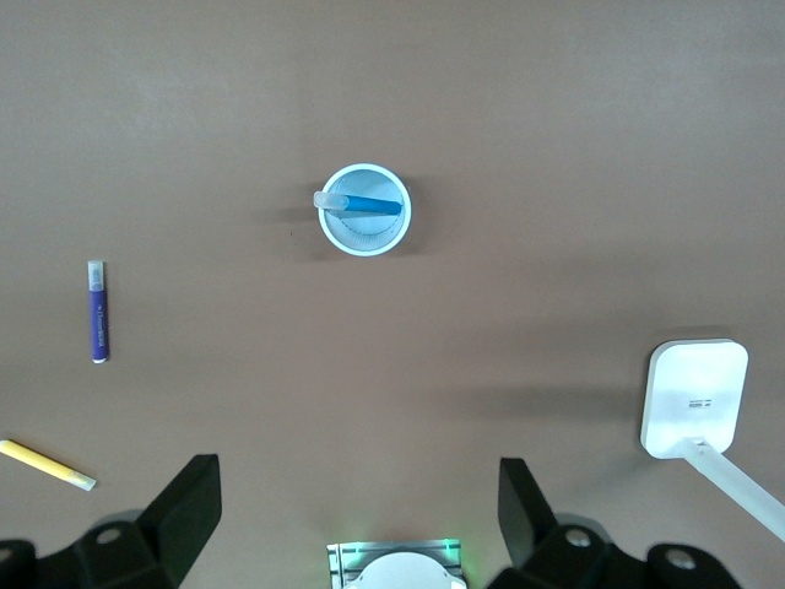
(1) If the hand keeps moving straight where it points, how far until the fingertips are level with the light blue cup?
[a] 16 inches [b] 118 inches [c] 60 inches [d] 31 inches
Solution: a
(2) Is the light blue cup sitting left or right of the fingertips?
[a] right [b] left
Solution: b
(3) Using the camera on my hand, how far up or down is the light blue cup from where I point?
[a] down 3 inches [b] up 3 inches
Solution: b
